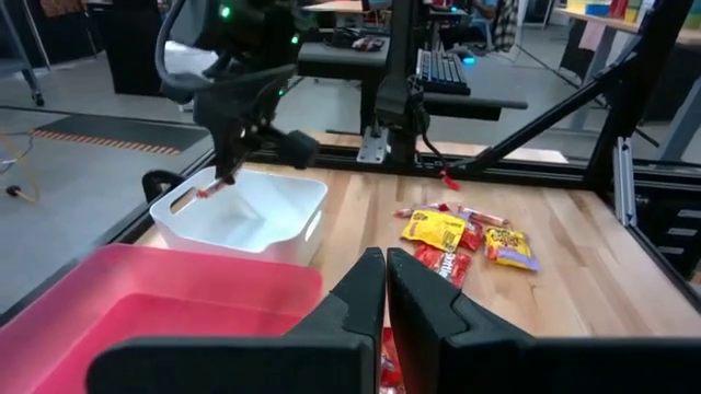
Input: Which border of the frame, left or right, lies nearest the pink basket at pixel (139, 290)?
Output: left
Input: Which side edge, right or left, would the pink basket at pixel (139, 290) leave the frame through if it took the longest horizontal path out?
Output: right
